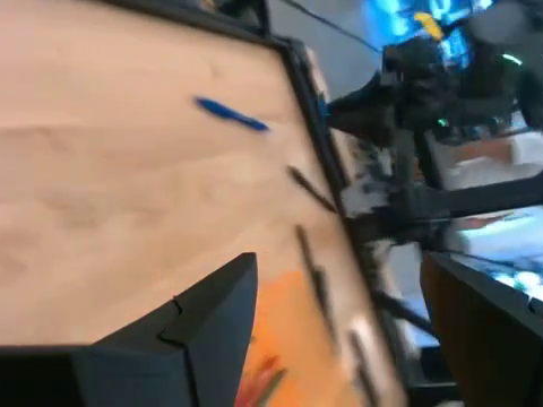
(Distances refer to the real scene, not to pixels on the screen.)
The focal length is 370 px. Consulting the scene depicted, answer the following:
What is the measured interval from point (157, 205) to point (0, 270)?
0.432 feet

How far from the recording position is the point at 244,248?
0.430 meters

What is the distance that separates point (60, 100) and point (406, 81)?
1.097 ft

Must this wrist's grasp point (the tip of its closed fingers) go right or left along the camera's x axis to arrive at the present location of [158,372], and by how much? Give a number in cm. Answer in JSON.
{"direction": "left", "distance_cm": 3.7}

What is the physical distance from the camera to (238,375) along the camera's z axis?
0.088 m

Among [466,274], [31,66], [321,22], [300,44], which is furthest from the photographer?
[321,22]

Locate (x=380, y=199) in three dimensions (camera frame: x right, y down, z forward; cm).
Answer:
(23.9, -0.9, 77.9)

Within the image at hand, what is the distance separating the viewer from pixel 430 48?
14.20 inches

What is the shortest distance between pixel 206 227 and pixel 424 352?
0.657 m

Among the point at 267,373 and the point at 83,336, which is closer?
the point at 83,336

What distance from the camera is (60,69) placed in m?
0.306

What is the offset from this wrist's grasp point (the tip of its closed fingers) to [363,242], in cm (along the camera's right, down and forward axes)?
(15.5, 5.4, 57.3)

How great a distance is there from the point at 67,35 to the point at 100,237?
171 mm

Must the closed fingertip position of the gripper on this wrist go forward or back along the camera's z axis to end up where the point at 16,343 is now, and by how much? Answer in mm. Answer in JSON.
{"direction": "forward", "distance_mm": 125}

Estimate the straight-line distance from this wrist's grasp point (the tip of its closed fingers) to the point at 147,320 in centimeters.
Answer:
5.9

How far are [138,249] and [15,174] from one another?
101 millimetres

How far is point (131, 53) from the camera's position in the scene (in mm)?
371

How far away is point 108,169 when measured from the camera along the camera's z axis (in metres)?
0.316

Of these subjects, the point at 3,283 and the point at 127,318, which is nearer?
the point at 3,283

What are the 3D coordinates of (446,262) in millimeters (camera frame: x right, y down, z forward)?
(46, 16, 91)

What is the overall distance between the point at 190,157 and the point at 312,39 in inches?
130.54

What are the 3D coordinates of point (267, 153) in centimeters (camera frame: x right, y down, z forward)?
(-0.4, -7.2, 53.0)

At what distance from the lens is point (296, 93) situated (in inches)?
26.14

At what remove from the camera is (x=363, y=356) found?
603mm

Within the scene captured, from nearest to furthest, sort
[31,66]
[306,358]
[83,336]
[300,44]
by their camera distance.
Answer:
1. [83,336]
2. [31,66]
3. [306,358]
4. [300,44]

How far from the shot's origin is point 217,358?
73 millimetres
